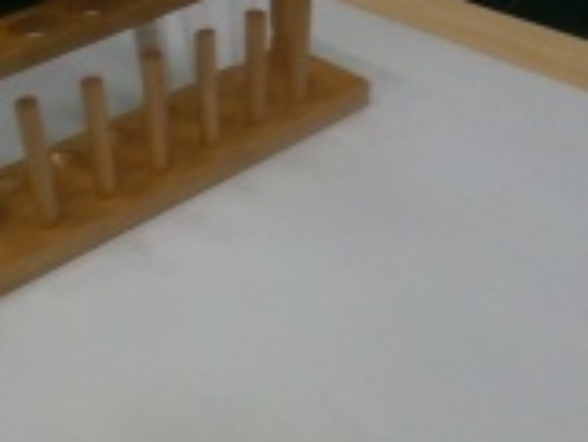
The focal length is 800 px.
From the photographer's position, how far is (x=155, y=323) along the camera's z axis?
0.31m

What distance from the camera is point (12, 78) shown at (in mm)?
473

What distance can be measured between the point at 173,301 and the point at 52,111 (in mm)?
177

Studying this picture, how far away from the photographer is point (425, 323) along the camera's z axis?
31.6cm

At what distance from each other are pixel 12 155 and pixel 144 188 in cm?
9.6

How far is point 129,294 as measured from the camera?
325 millimetres

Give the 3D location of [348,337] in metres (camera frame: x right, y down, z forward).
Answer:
(0.020, 0.045, 0.309)

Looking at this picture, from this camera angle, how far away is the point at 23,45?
320 millimetres

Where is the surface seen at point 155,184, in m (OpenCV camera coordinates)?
(-0.064, -0.017, 0.363)

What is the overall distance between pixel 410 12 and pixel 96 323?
1.222 feet

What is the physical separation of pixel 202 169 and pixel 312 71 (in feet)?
0.34

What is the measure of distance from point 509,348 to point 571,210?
0.318 feet

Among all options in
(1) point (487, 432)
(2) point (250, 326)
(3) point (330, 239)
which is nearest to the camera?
(1) point (487, 432)

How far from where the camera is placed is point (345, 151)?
41.3 cm

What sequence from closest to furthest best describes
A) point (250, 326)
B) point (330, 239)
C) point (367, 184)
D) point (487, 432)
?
point (487, 432), point (250, 326), point (330, 239), point (367, 184)

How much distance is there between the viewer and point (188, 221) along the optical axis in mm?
365

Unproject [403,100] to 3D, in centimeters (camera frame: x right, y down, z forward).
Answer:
(5.8, -6.5, 45.5)

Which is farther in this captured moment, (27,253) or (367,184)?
(367,184)

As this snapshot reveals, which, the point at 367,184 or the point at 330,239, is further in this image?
the point at 367,184

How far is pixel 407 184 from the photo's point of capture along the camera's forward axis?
1.281 feet

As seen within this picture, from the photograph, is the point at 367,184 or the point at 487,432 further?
the point at 367,184

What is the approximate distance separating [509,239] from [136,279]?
162mm

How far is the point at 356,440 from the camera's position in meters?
0.27
